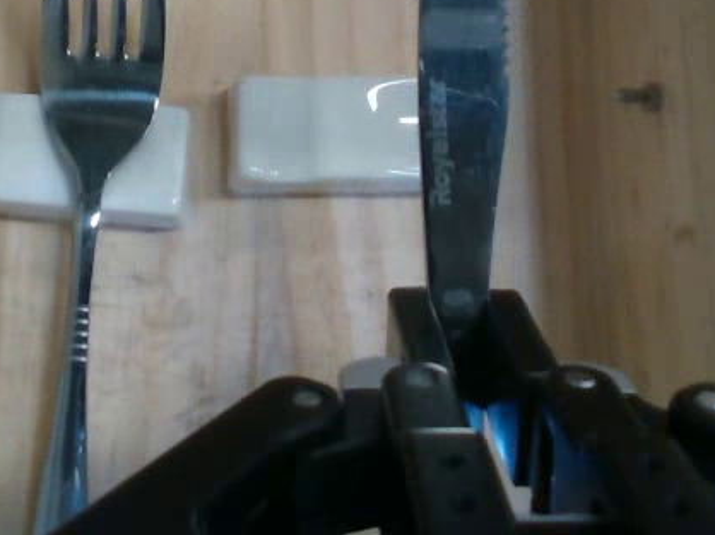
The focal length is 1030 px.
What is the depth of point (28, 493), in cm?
28.1
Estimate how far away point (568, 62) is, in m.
0.320
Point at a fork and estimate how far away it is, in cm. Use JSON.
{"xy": [100, 94], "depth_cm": 28.3}
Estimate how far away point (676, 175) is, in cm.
26.2
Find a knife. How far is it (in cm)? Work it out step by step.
Pixel: (464, 4)
Edge pixels: (419, 51), (505, 51)
Apparent size = 505 − 419 = 86 px
Actual size ≈ 1.4 cm
Depth = focal length × actual size / apparent size = 1030 × 1.4 / 86 = 16.8 cm
